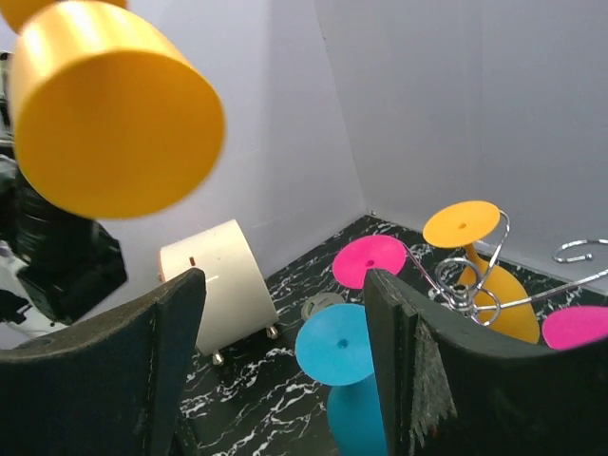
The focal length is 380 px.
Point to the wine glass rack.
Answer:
(464, 290)

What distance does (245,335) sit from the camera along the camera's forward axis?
77.2 centimetres

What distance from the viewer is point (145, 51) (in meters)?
0.13

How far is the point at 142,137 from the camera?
14.8cm

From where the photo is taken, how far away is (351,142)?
108.6cm

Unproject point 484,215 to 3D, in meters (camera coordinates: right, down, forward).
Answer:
(0.178, -0.016, 0.368)

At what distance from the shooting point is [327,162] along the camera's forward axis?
1.06 metres

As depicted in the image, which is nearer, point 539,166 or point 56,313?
point 56,313

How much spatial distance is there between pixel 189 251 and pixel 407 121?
57.8 cm

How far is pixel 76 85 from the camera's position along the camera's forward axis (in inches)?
5.02

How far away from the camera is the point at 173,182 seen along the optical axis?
0.556ft

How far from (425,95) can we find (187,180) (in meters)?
0.76

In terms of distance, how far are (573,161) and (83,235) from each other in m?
0.73

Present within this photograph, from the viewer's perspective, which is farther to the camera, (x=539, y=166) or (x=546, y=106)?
(x=539, y=166)

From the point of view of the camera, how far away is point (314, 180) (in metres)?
1.06

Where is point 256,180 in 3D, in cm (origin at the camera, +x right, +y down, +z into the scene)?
(-12.5, -13.0, 96.1)

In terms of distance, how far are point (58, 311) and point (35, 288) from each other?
0.03 metres
